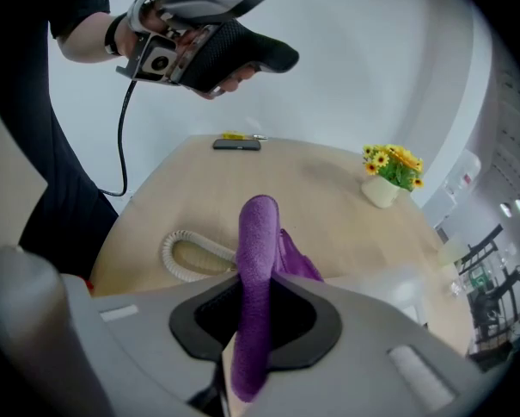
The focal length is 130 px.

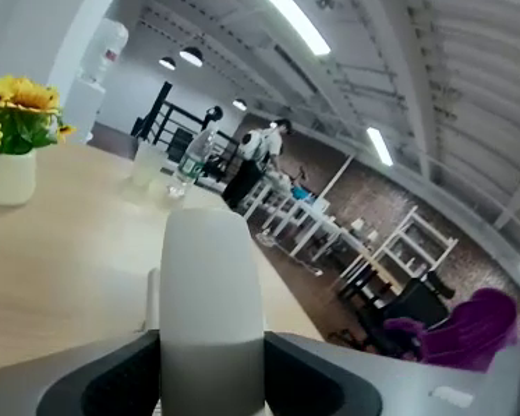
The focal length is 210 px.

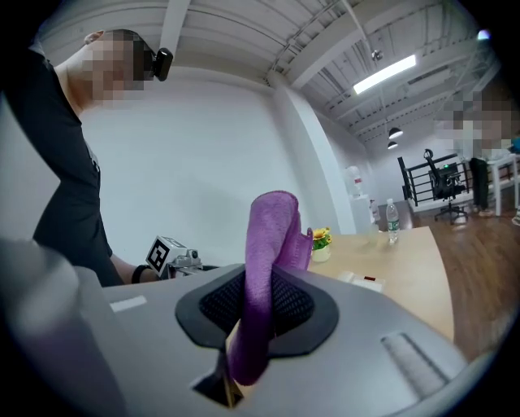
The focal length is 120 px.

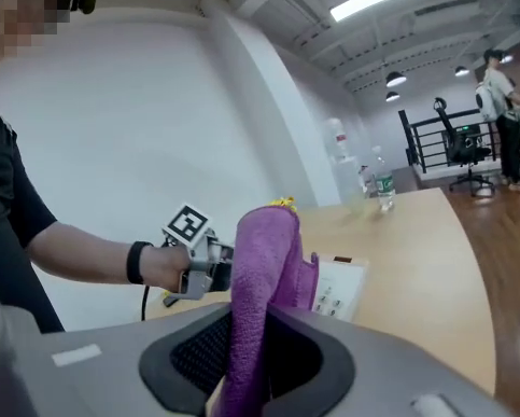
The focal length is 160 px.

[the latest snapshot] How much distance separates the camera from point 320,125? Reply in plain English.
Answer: Around 65.8 inches.
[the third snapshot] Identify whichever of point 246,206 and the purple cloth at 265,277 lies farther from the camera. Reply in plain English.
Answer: Point 246,206.
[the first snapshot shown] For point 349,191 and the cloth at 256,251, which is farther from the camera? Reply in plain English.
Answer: Point 349,191 is further away.
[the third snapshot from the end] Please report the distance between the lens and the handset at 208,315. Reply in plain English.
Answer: About 3.6 inches.
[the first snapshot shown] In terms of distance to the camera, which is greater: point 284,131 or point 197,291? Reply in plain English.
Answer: Point 284,131 sits farther back.
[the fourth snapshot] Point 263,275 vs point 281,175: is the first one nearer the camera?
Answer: yes
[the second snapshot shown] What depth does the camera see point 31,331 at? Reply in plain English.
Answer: Somewhere near 3.8 inches.
